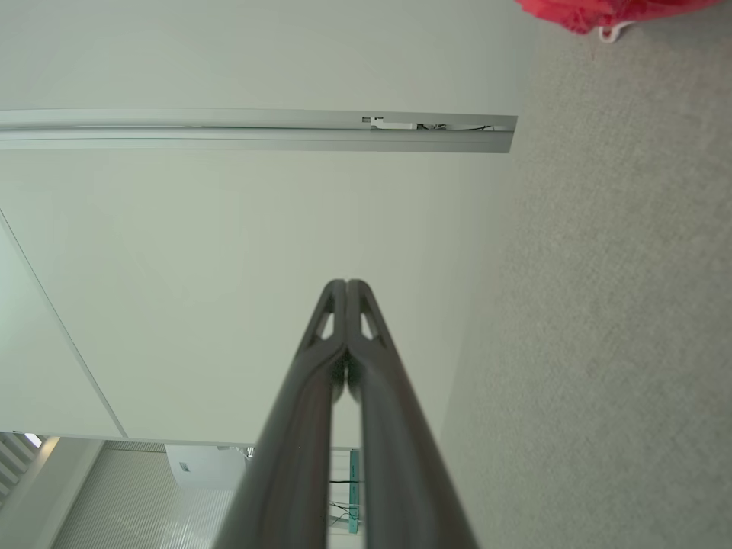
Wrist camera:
| the point at (235,90) distance from lens (cm) | 59 |
| the point at (704,46) compared to the point at (181,97), nearer | point at (704,46) |
| relative depth the point at (40,423) wrt the point at (580,361) (cm) | 94 |
| deeper object, the point at (62,82) vs the point at (535,138) | point at (62,82) |
| the point at (704,46) ↔ the point at (580,361) distance (cm) | 16 |
| the point at (235,90) distance from the point at (535,138) (cm) | 50 |
